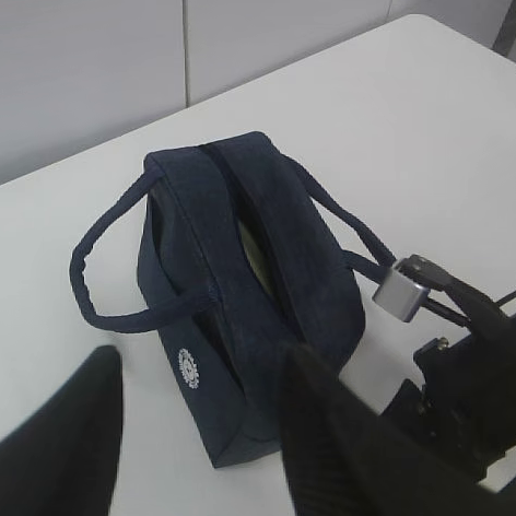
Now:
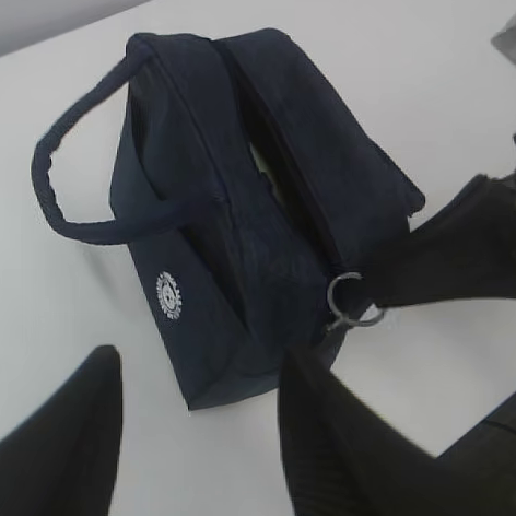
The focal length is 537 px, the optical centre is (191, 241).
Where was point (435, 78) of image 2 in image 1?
[427, 176]
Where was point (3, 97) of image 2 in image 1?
[46, 206]
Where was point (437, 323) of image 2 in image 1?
hidden
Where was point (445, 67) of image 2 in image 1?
[436, 166]
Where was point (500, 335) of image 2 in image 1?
hidden
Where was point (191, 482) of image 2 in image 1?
out of view
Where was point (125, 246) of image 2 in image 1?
[151, 335]
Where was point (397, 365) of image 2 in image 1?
hidden
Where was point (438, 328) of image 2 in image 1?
hidden
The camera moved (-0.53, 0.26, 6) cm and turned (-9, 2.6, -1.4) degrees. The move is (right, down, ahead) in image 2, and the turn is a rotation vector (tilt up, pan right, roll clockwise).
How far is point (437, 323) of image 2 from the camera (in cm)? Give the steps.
Same point in image 1: hidden, so can't triangulate
Depth by eye ≈ 45.4 cm
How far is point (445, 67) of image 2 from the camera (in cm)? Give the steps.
Same point in image 1: (436, 166)
Lens distortion: small
Corrected for the turn = (436, 166) rotated by (9, -2.6, 1.4) degrees = (418, 86)
Parallax in x = 418 − 445 = -27 px
Pixels from centre = 418 − 191 = 227 px
Depth = (focal length × move right − pixels from centre × move ahead) ÷ parallax = (537 × (-0.53) − 227 × 6) ÷ (-27) = (-284.61 − 1362) ÷ (-27) = -1646.61 ÷ (-27) = 61.0 cm
